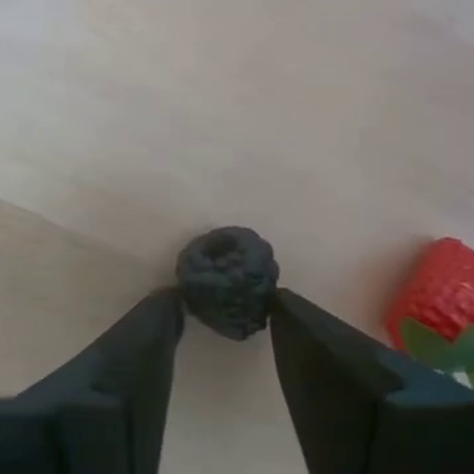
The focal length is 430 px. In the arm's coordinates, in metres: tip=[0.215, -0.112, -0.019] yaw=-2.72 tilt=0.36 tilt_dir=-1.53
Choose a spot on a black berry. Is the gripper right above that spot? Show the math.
Black berry: pixel (228, 279)
Going straight down, the gripper lands at: (230, 306)
Offset right in the picture ≈ -0.004 m
Offset up in the picture ≈ 0.010 m
Picture right, in the arm's axes = (cos(yaw), sin(yaw)) = (cos(-2.72), sin(-2.72)) = (-0.912, -0.409)
Picture up, in the arm's axes = (-sin(yaw), cos(yaw)) = (0.409, -0.912)
Move = offset right * picture right + offset up * picture up = -0.004 * (-0.912, -0.409) + 0.010 * (0.409, -0.912) = (0.008, -0.007) m
New position = tip + move = (0.215, -0.112) + (0.008, -0.007) = (0.223, -0.119) m
Distance to move = sqrt(0.008^2 + (-0.007)^2) = 0.011 m
Lined up (within 0.02 m)? 0.011 < 0.02, so yes
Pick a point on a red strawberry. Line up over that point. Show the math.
Red strawberry: pixel (461, 302)
Going straight down, the gripper lands at: (230, 306)
Offset right in the picture ≈ 0.048 m
Offset up in the picture ≈ 0.004 m
Picture right, in the arm's axes = (cos(yaw), sin(yaw)) = (cos(-2.72), sin(-2.72)) = (-0.912, -0.409)
Picture up, in the arm's axes = (-sin(yaw), cos(yaw)) = (0.409, -0.912)
Move = offset right * picture right + offset up * picture up = 0.048 * (-0.912, -0.409) + 0.004 * (0.409, -0.912) = (-0.042, -0.023) m
New position = tip + move = (0.215, -0.112) + (-0.042, -0.023) = (0.173, -0.135) m
Distance to move = sqrt((-0.042)^2 + (-0.023)^2) = 0.048 m
Lined up already (within 0.02 m)? 0.048 >= 0.02, so no
